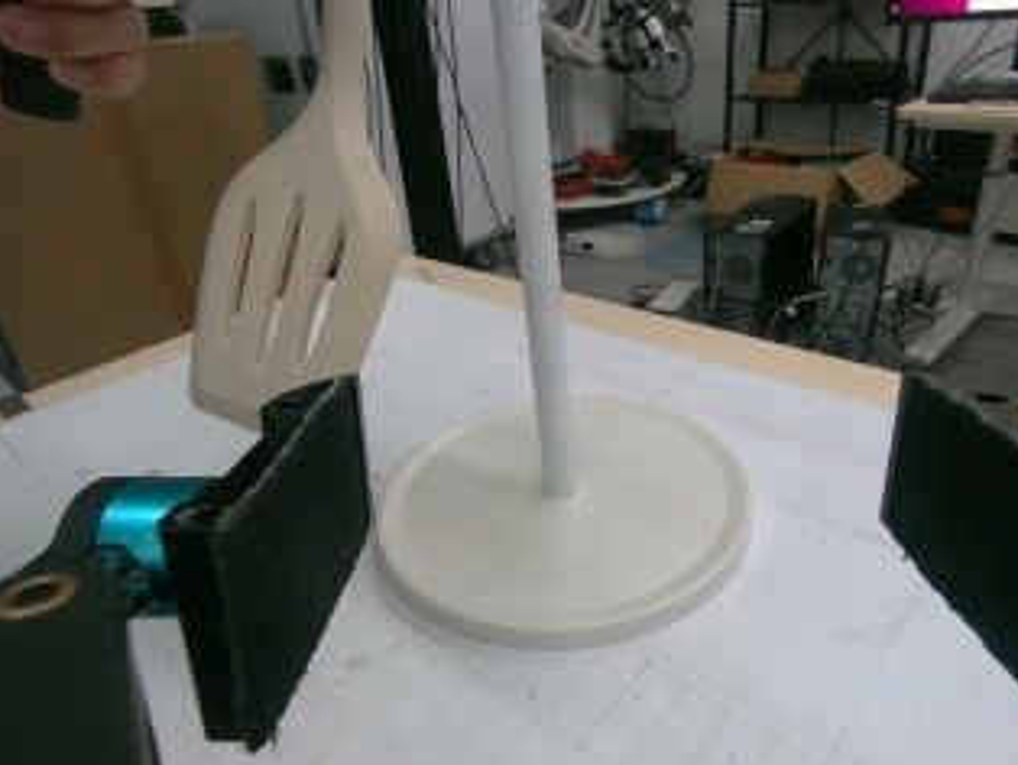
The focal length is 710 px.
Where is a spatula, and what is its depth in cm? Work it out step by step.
Location: (303, 225)
Edge pixels: (243, 427), (365, 61)
Size in the image = √((365 − 243)² + (427 − 61)²) = 386 px
Real size ≈ 11.3 cm
Distance from the camera = focal length × real size ÷ size in the image = 710 × 11.3 ÷ 386 = 20.8 cm
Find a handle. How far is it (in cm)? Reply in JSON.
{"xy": [37, 95], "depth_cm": 24.8}
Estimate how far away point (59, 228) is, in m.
1.579
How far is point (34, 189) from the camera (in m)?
1.524
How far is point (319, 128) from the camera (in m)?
0.200
